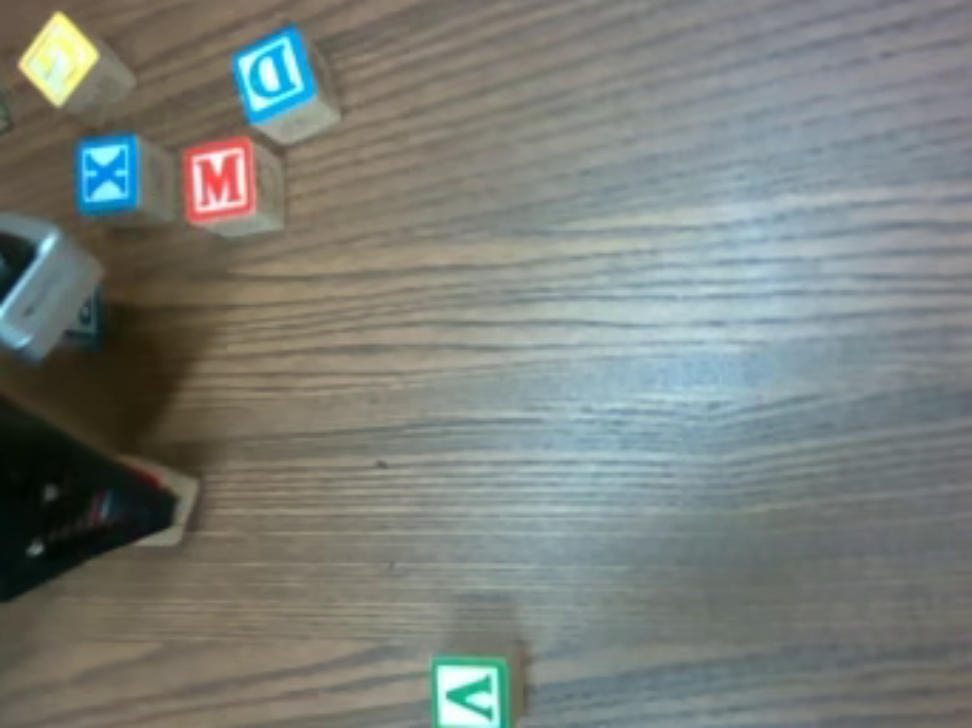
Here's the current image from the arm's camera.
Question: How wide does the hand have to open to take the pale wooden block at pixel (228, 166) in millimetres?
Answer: 40 mm

